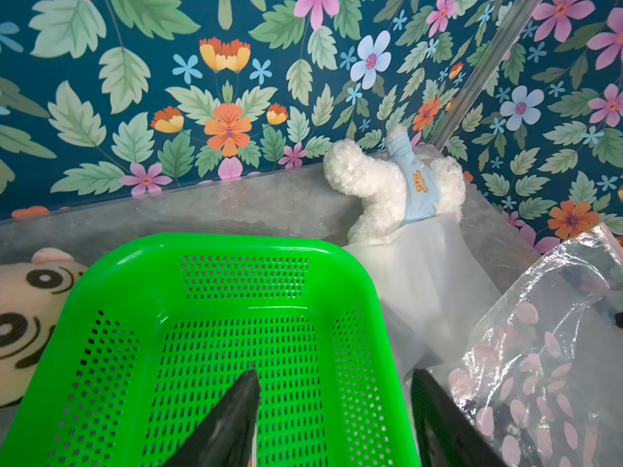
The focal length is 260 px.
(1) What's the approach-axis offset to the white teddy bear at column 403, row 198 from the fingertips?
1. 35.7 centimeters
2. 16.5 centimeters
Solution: 1. 35.7 centimeters
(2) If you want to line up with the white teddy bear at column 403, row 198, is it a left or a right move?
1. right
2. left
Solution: 1. right
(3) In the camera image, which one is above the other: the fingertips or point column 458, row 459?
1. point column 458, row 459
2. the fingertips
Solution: 2. the fingertips
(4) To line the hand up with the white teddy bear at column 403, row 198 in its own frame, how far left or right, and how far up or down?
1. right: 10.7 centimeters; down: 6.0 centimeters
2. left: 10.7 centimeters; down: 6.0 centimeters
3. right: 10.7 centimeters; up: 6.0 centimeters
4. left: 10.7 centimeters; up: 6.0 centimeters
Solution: 1. right: 10.7 centimeters; down: 6.0 centimeters
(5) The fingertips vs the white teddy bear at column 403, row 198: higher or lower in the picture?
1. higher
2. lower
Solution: 2. lower
